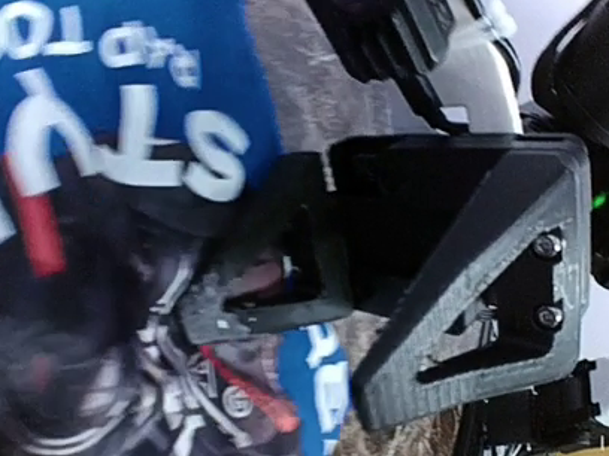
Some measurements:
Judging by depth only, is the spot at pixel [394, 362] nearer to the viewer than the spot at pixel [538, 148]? yes
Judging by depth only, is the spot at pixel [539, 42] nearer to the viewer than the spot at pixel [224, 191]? no
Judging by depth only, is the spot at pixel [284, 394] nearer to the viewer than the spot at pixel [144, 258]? no
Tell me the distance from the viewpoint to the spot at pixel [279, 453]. That's 158 mm.
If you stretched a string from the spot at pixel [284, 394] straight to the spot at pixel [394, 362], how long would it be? I get 84 mm.
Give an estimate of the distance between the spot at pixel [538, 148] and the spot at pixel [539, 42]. roughly 515 mm
